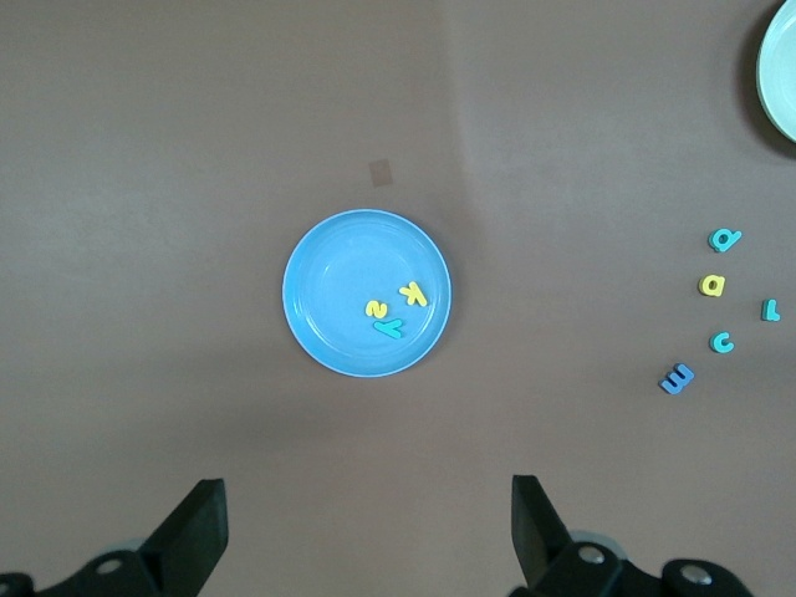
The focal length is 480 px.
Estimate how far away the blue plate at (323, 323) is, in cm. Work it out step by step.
Real size ≈ 19.9 cm
Opposite edges: (291, 255), (443, 331)
Apparent size = sqrt((443 - 291)^2 + (331 - 255)^2) = 170 px
Depth = focal length * real size / apparent size = 480 * 19.9 / 170 = 56.2 cm
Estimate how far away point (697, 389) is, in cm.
59.2
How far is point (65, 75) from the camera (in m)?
0.565
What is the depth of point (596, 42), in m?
0.548
